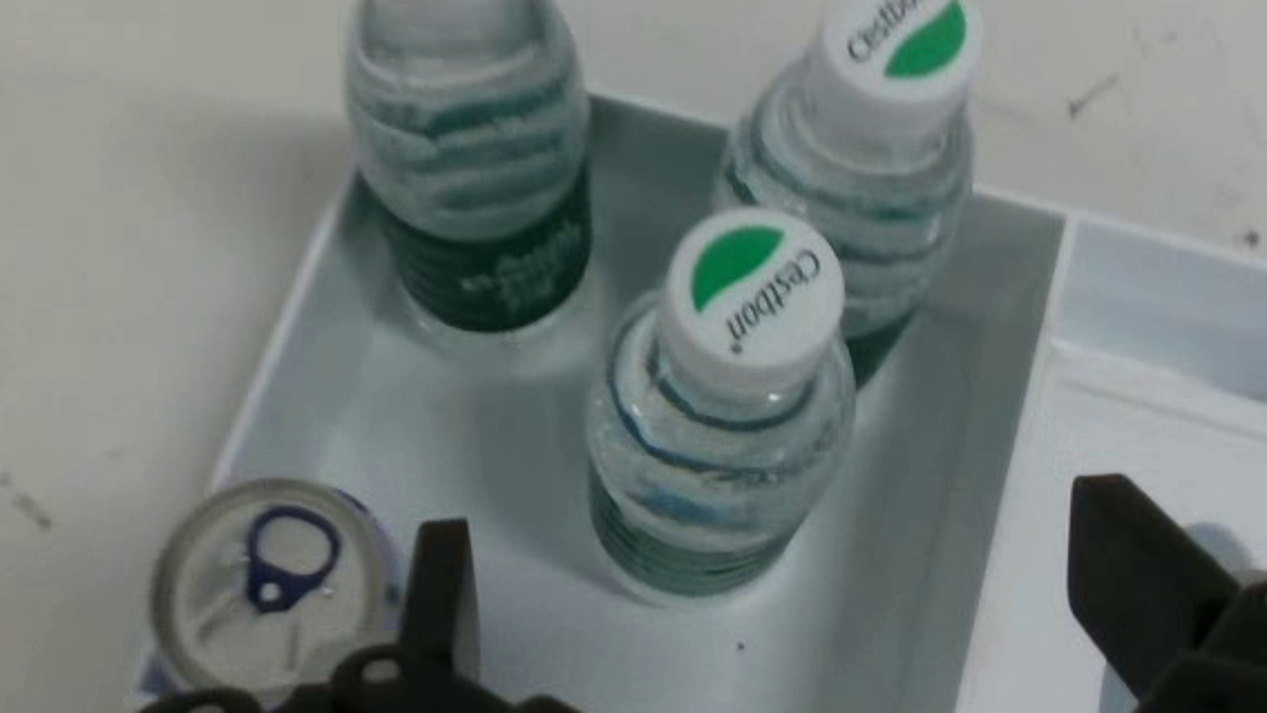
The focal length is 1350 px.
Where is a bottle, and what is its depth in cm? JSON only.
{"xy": [722, 396], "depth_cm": 25.1}
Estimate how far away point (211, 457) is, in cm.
43.0
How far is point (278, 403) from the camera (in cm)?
36.7
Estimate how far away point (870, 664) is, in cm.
39.8
